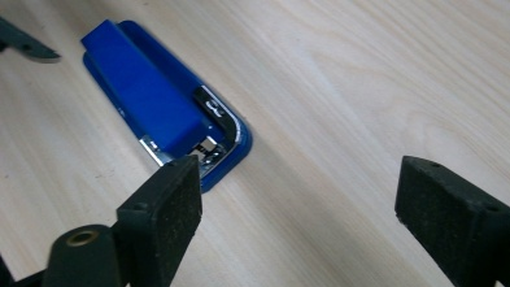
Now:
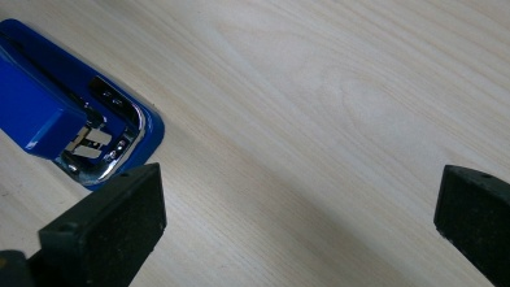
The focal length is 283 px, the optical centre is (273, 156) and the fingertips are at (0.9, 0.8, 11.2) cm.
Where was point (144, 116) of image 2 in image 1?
[240, 129]
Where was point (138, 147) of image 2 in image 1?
[229, 156]
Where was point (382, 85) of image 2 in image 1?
[464, 137]
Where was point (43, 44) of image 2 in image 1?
[156, 48]
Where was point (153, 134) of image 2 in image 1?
[243, 146]
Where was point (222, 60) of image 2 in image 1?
[315, 88]
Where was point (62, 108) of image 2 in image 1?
[199, 117]
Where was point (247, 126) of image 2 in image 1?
[331, 153]
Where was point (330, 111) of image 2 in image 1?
[411, 152]
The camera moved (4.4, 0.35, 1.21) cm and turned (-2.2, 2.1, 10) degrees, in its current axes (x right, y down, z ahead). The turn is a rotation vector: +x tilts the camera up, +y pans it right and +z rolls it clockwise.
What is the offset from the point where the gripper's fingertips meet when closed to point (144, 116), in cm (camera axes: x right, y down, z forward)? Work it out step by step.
Match in image 1: (240, 129)
Lens distortion: small
With the camera's turn undone = (240, 129) rotated by (2.2, -2.1, -10) degrees = (224, 125)
Shift in x = 224 - 144 = 80 px
Pixels from centre = 224 - 273 = -49 px
Depth = (focal length * move right - pixels from centre * move ahead) / shift = (283 * 4.4 - (-49) * 1.21) / 80 = (1245.2 - (-59.29)) / 80 = 1304.49 / 80 = 16.3 cm
Right of the camera = (x - centre x) * depth / focal length = (144 - 273) * 16.3 / 283 = -7.4 cm
Down from the camera = (y - centre y) * depth / focal length = (116 - 156) * 16.3 / 283 = -2.3 cm
Offset = (right, down, depth) - fingertips = (-7.4, -2.3, 16.3) - (0.9, 0.8, 11.2) = (-8.3, -3.1, 5.1) cm
Would the fingertips close on that exact spot? no
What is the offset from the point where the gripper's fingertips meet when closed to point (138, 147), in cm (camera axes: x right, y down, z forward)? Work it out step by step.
Match in image 1: (229, 156)
Lens distortion: small
With the camera's turn undone = (229, 156) rotated by (2.2, -2.1, -10) degrees = (218, 154)
Shift in x = 218 - 138 = 80 px
Pixels from centre = 218 - 273 = -55 px
Depth = (focal length * move right - pixels from centre * move ahead) / shift = (283 * 4.4 - (-55) * 1.21) / 80 = (1245.2 - (-66.55)) / 80 = 1311.75 / 80 = 16.4 cm
Right of the camera = (x - centre x) * depth / focal length = (138 - 273) * 16.4 / 283 = -7.8 cm
Down from the camera = (y - centre y) * depth / focal length = (147 - 156) * 16.4 / 283 = -0.5 cm
Offset = (right, down, depth) - fingertips = (-7.8, -0.5, 16.4) - (0.9, 0.8, 11.2) = (-8.7, -1.3, 5.2) cm
Would the fingertips close on that exact spot? no
